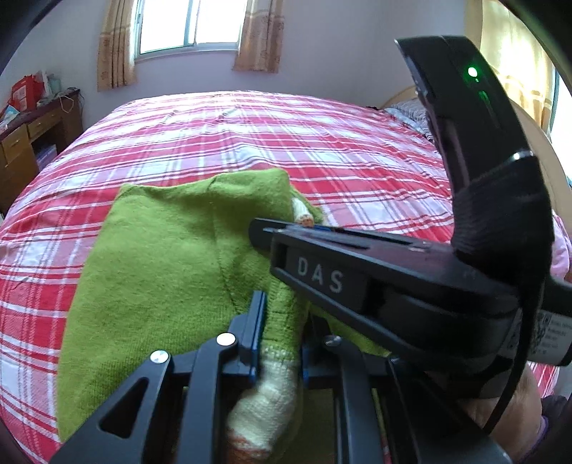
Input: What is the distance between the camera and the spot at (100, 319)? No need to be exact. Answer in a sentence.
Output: I'd say 0.10 meters.
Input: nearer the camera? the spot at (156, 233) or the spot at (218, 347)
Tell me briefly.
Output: Going with the spot at (218, 347).
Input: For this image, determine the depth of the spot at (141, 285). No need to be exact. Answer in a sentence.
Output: I'd estimate 0.12 meters.
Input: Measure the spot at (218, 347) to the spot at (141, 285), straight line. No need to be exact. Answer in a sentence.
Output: I'd say 0.08 meters.
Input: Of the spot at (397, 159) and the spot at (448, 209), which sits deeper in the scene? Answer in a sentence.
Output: It's the spot at (397, 159).
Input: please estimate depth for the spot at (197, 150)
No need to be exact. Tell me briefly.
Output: Maybe 0.35 meters.
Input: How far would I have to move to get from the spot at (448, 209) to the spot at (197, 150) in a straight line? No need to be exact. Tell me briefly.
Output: Looks like 0.49 meters.
